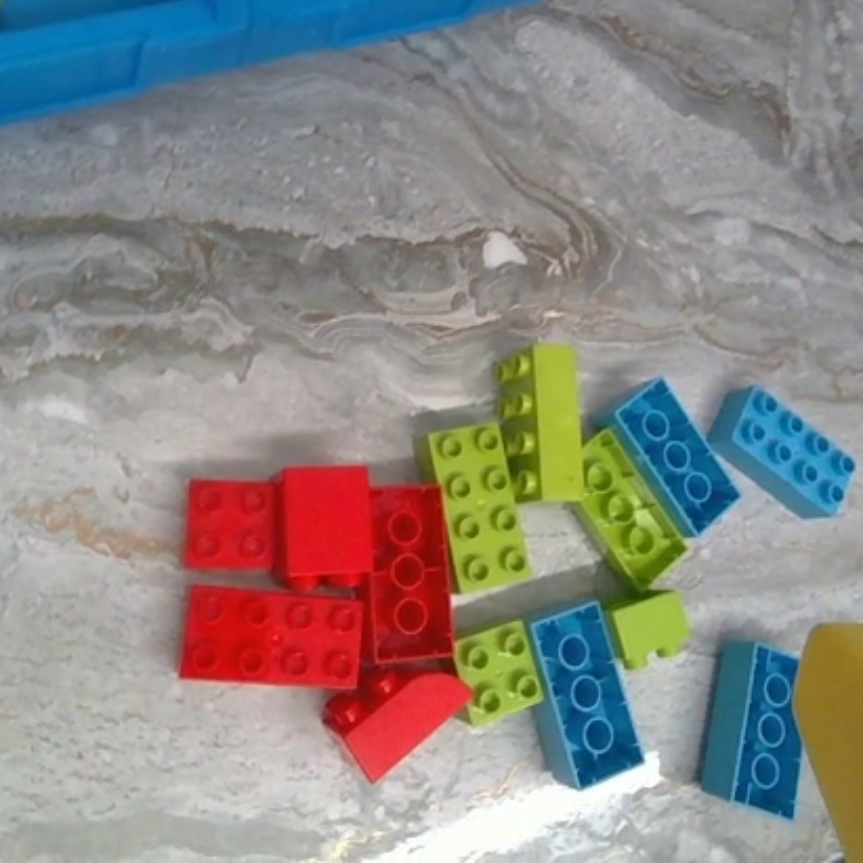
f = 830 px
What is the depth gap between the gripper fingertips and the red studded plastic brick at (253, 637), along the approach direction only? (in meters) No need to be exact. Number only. 0.15
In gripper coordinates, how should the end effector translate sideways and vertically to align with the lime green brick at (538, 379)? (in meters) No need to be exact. right by 0.06 and down by 0.08
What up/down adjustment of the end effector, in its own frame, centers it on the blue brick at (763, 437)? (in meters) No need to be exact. down by 0.12
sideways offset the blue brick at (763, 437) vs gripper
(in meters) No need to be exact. right by 0.17
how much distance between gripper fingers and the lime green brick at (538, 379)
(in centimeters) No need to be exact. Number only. 25
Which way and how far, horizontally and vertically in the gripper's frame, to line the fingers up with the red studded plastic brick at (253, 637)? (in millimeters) left by 46 and down by 141
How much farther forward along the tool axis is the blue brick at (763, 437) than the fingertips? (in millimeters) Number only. 252
